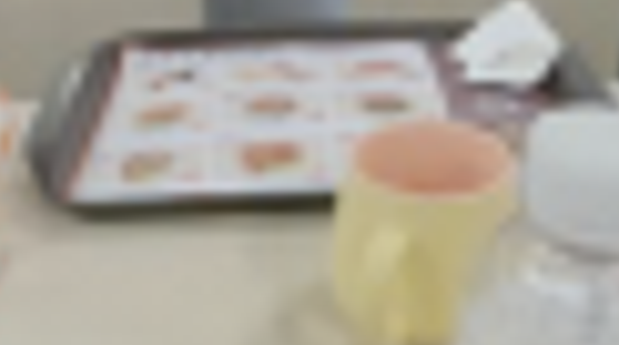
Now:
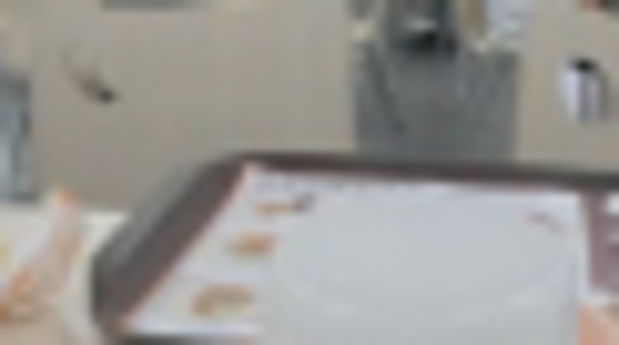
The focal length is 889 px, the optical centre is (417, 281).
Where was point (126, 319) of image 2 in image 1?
[72, 192]
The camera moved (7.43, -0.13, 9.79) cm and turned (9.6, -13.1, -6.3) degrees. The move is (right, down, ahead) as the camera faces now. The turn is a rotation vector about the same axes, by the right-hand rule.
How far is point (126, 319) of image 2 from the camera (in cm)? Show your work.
Match in image 1: (72, 192)
Lens distortion: too large to triangulate
Estimated depth ≈ 50.8 cm
